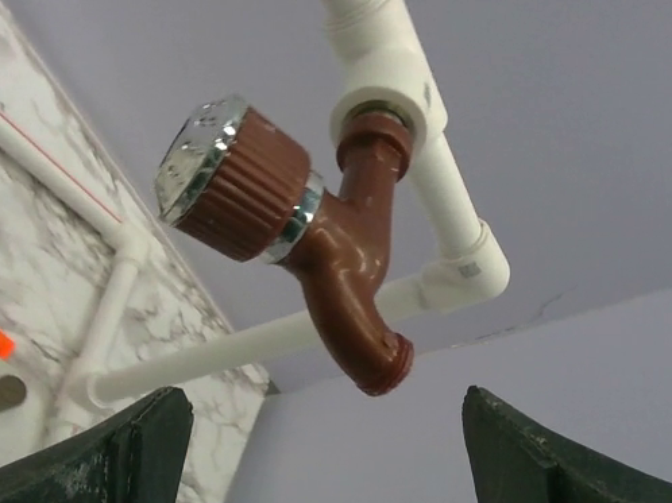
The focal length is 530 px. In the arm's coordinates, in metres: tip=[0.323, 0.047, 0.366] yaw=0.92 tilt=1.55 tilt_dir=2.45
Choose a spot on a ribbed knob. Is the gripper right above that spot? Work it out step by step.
Ribbed knob: pixel (234, 174)
Spot straight below the gripper: (323, 396)
Offset right in the image: about -0.058 m
Offset up in the image: about 0.028 m
Image right, in the arm's axes = (cos(yaw), sin(yaw)) = (cos(0.92), sin(0.92)) = (0.606, 0.796)
Image up, in the arm's axes = (-sin(yaw), cos(yaw)) = (-0.796, 0.606)
Move = offset right * image right + offset up * image up = -0.058 * (0.606, 0.796) + 0.028 * (-0.796, 0.606) = (-0.057, -0.029) m
Target = tip + move = (0.323, 0.047) + (-0.057, -0.029) = (0.266, 0.018) m
Distance to move = sqrt((-0.057)^2 + (-0.029)^2) = 0.064 m
Lined up (within 0.02 m)? 0.064 >= 0.02, so no
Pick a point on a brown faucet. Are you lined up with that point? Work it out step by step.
Brown faucet: pixel (246, 209)
Spot straight below the gripper: (323, 396)
Offset right in the image: about -0.049 m
Offset up in the image: about 0.025 m
Image right, in the arm's axes = (cos(yaw), sin(yaw)) = (cos(0.92), sin(0.92)) = (0.606, 0.796)
Image up, in the arm's axes = (-sin(yaw), cos(yaw)) = (-0.796, 0.606)
Move = offset right * image right + offset up * image up = -0.049 * (0.606, 0.796) + 0.025 * (-0.796, 0.606) = (-0.050, -0.024) m
Target = tip + move = (0.323, 0.047) + (-0.050, -0.024) = (0.273, 0.023) m
Distance to move = sqrt((-0.050)^2 + (-0.024)^2) = 0.055 m
Lined up (within 0.02 m)? 0.055 >= 0.02, so no
